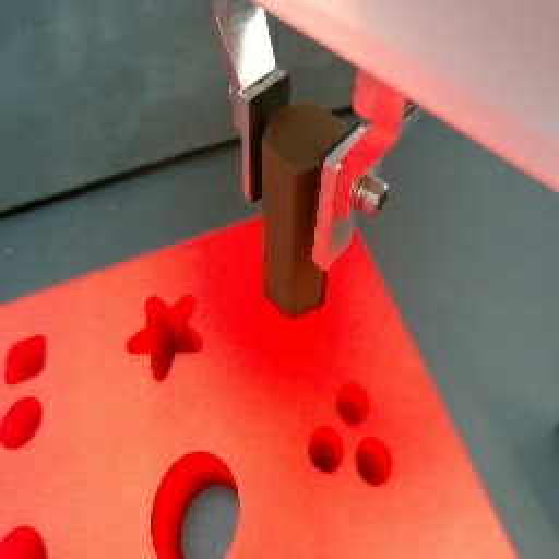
<question>In this picture, how far from the camera is point 241,488? Measure in centimeters. A rough figure will do.</question>
<answer>14</answer>
<question>ok so point 171,53 and point 243,402, which one is further away from the camera in this shot</question>
<answer>point 171,53</answer>
<question>Judge whether point 101,232 lies more than 50 centimetres away from the camera. Yes or no?</question>
<answer>no</answer>
<question>how far away is point 186,490 from the camera in this shot
Measure in centimeters. A rough figure will do.</question>
<answer>17</answer>
<question>How far does point 341,488 lie from the point of view of this shot? Measure in centimeters. A rough figure will do.</question>
<answer>14</answer>
<question>Less than 7 centimetres from the camera: is that where point 291,481 is? Yes or no?</question>
<answer>no</answer>
<question>So how far is point 243,402 from point 291,481? Measure in centimeters. A rough figure will do.</question>
<answer>3</answer>
